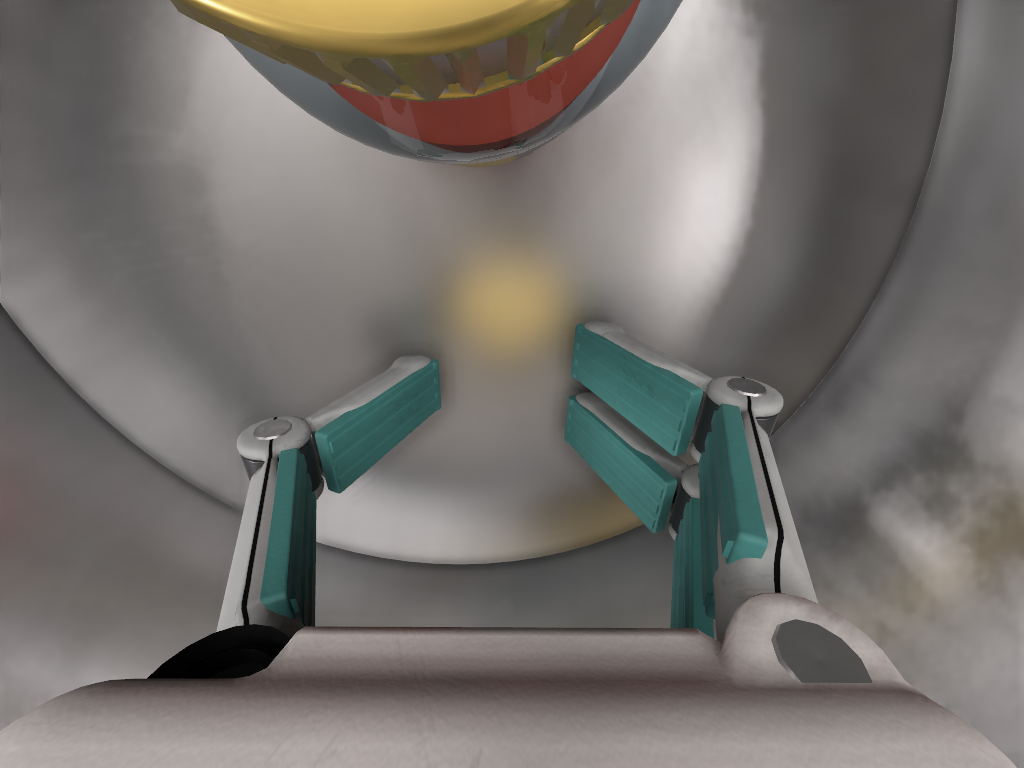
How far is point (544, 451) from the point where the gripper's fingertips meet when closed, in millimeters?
35

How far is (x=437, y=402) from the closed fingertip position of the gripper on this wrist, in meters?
0.023

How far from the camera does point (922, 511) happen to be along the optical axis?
0.105 meters

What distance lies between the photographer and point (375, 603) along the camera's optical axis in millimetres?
163

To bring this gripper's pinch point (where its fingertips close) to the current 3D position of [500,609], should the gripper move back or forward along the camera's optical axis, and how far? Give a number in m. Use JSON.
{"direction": "forward", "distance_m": 0.033}

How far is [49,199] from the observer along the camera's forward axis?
110 millimetres

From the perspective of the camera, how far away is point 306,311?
12.6cm

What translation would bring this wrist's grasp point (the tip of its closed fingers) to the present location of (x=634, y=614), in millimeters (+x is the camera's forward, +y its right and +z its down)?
(17, 48, 82)

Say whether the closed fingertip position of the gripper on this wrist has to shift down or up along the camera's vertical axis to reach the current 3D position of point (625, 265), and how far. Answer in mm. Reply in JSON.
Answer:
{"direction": "up", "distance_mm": 38}

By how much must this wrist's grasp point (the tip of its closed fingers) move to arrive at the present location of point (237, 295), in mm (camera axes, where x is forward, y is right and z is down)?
(-7, -82, -30)

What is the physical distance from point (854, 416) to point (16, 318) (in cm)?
26.6

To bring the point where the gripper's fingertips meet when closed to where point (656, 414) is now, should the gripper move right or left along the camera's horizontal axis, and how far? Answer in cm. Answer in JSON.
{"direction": "right", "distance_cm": 3.8}

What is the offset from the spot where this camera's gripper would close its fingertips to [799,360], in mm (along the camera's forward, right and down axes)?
(5, 100, -11)

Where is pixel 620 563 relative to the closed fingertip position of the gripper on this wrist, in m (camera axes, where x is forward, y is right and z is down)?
(0.034, 0.047, 0.071)

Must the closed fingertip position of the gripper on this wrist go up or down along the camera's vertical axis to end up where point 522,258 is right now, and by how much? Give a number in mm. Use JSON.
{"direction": "up", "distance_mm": 40}

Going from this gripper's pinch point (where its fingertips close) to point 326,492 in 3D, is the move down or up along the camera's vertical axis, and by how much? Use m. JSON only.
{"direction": "down", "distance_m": 0.041}

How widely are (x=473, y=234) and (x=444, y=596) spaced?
0.475 ft

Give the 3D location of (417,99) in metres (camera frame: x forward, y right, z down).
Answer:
(0.041, -0.010, -0.029)

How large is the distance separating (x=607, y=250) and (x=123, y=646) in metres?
0.187

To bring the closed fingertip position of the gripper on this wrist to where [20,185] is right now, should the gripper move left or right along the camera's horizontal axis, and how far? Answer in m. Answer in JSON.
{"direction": "left", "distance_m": 0.131}
